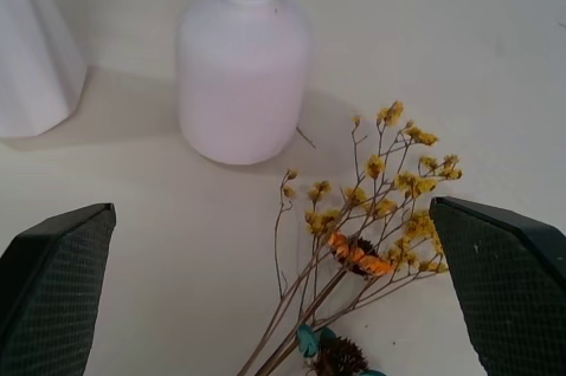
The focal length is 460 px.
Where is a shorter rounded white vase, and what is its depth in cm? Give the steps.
Pixel: (244, 37)
Edge pixels: (177, 70), (309, 70)
Size in the image = 309 - 177 = 132 px
Real size ≈ 7.3 cm
Depth = focal length × real size / size in the image = 460 × 7.3 / 132 = 25.4 cm
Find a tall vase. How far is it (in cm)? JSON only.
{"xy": [11, 62], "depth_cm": 25.3}
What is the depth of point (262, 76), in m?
0.238
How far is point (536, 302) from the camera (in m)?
0.068
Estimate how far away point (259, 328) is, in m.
0.221
